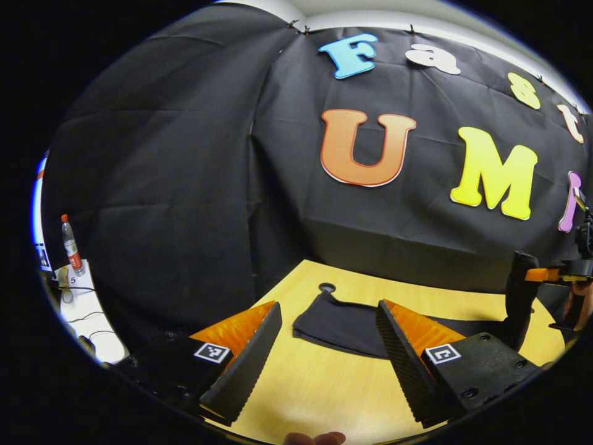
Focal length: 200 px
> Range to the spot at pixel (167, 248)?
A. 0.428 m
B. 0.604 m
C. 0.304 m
B
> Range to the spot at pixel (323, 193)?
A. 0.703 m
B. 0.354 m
A
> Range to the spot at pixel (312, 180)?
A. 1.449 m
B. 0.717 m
B
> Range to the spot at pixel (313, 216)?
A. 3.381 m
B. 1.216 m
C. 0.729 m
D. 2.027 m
C
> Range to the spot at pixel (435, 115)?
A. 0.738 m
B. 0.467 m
B
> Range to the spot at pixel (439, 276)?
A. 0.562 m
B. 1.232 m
A
